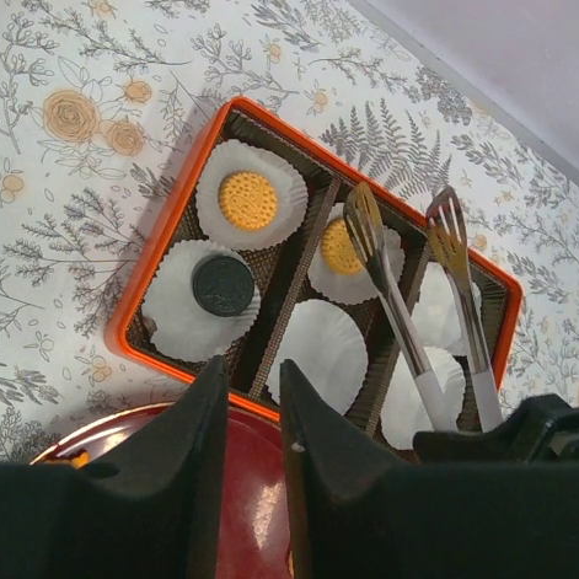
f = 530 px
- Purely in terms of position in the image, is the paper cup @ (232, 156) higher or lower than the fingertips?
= higher
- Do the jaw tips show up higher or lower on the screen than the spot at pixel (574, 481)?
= higher
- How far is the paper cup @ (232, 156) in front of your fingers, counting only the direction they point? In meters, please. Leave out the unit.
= 0.273
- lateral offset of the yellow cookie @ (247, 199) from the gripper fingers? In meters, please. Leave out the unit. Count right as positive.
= -0.010
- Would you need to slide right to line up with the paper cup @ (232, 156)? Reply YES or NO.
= NO
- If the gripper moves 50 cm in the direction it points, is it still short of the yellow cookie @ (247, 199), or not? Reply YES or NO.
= NO
